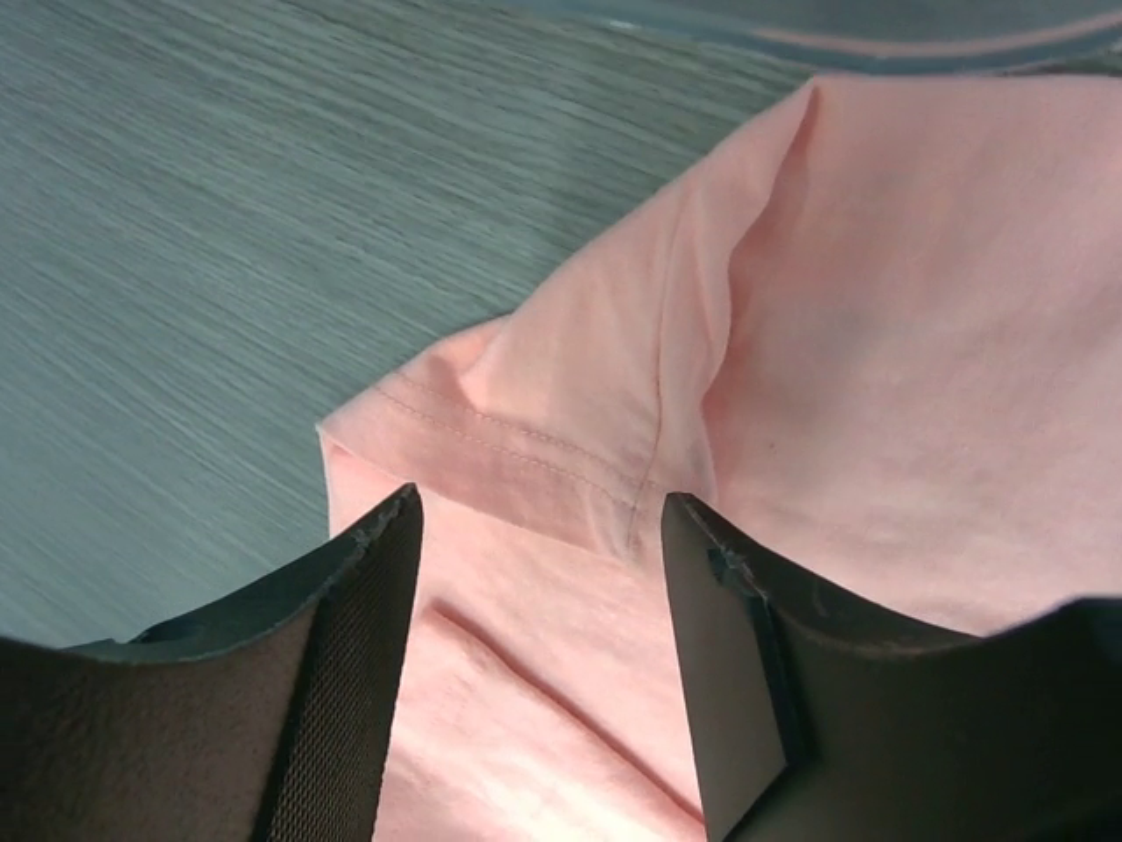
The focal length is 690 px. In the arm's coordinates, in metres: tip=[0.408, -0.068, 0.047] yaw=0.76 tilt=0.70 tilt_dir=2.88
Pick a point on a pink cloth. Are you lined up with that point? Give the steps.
Pink cloth: pixel (847, 337)
Where the gripper would land if it went straight down: (590, 469)
Error right in the picture ≈ 0.056 m
Error up in the picture ≈ 0.037 m
Picture right, in the arm's axes = (cos(yaw), sin(yaw)) = (cos(0.76), sin(0.76)) = (0.725, 0.689)
Picture up, in the arm's axes = (-sin(yaw), cos(yaw)) = (-0.689, 0.725)
Move = error right × picture right + error up × picture up = 0.056 × (0.725, 0.689) + 0.037 × (-0.689, 0.725) = (0.015, 0.065) m
New position = tip + move = (0.408, -0.068) + (0.015, 0.065) = (0.423, -0.003) m
Length of the move = √(0.015² + 0.065²) = 0.067 m
Lined up (within 0.02 m)? 0.067 ≥ 0.02, so no
